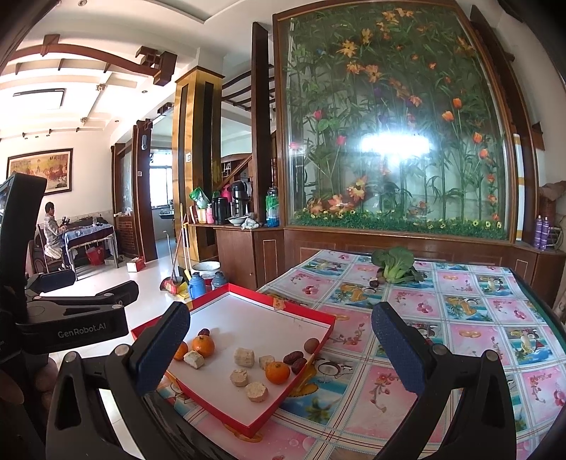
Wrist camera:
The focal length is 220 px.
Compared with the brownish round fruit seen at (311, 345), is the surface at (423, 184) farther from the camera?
yes
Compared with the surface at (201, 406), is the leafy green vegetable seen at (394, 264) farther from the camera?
yes
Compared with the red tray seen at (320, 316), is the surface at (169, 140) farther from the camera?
yes
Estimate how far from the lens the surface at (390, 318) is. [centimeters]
8.9 centimeters
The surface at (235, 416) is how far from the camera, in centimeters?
18.1 centimeters
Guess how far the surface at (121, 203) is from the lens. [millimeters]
3629 millimeters
